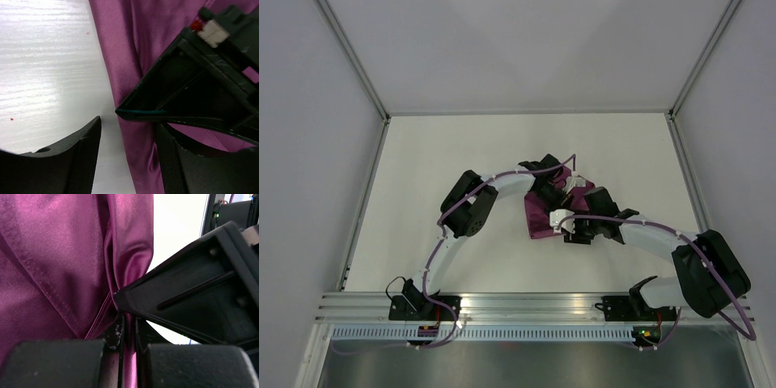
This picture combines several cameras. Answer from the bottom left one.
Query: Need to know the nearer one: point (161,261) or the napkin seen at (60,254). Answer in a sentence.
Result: For point (161,261) versus the napkin seen at (60,254), closer to the camera is the napkin seen at (60,254).
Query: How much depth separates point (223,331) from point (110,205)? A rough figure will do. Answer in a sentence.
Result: The camera's distance to point (110,205) is greater than its distance to point (223,331) by 33mm.
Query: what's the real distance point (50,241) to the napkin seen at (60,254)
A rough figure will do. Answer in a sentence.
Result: The Euclidean distance from point (50,241) to the napkin seen at (60,254) measures 10mm.
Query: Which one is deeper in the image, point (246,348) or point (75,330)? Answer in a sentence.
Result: Given point (75,330) and point (246,348), the farther one from the lens is point (75,330).
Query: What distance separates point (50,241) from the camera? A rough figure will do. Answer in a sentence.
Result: Point (50,241) appears at a camera distance of 95mm.
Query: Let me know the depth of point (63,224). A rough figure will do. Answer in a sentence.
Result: Point (63,224) has a depth from the camera of 99mm.
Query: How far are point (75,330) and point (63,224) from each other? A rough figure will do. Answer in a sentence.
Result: The real-world distance between point (75,330) and point (63,224) is approximately 73mm.
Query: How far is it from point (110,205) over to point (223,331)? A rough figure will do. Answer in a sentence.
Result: The straight-line distance between point (110,205) and point (223,331) is 115mm.
